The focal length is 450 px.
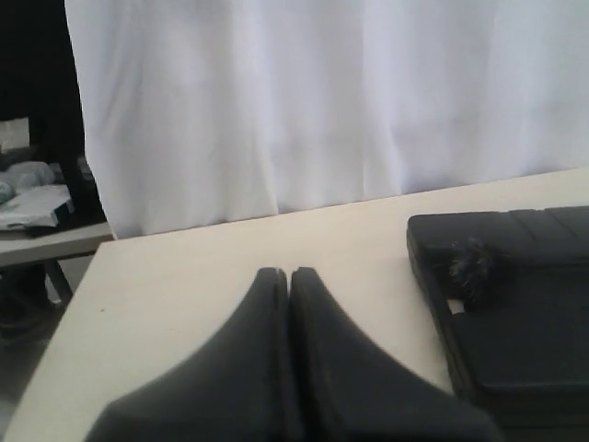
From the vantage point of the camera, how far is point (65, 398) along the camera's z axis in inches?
16.31

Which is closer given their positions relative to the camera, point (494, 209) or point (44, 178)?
point (494, 209)

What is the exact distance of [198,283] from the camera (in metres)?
0.566

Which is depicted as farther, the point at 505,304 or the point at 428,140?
the point at 428,140

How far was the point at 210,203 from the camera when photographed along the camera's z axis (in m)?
0.694

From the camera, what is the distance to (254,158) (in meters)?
0.666

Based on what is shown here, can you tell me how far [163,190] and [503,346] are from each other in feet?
1.668

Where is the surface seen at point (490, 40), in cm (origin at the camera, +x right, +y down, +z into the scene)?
(28.0, -22.5, 64.6)

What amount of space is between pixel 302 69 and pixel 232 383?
59.2cm

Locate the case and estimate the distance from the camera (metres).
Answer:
(514, 351), 0.306 metres

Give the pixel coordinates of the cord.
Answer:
(471, 266)

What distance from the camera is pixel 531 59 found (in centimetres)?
66.6

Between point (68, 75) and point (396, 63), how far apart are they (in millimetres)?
461

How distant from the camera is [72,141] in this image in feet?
2.312

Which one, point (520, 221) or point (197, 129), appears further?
point (197, 129)

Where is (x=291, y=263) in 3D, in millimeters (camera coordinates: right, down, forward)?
(-2, 81, 580)

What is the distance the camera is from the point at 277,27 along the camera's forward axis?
1.932 feet

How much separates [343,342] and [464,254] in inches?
12.44

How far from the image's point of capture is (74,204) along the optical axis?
0.787 m
